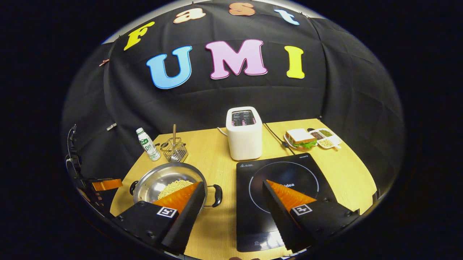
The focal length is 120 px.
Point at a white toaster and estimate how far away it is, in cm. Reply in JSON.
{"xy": [243, 124], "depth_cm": 40.0}
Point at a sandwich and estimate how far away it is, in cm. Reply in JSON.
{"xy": [301, 139], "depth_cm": 42.6}
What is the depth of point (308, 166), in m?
0.302
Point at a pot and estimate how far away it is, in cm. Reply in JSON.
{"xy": [172, 172], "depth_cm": 35.8}
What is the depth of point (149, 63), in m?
0.484
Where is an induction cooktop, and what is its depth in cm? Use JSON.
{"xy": [293, 170], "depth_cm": 30.3}
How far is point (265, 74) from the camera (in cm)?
63.9
